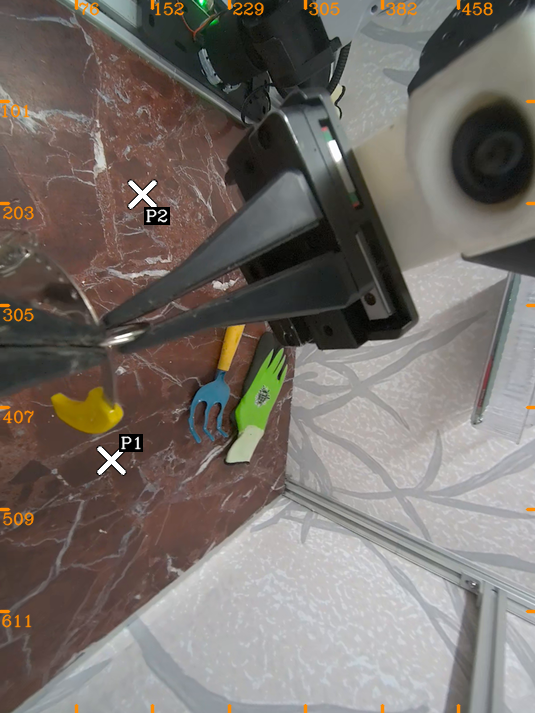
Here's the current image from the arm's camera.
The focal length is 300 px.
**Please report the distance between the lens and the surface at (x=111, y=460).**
37.4 cm

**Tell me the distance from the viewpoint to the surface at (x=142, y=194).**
33.7 cm

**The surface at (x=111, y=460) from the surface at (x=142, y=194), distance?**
32.0 cm

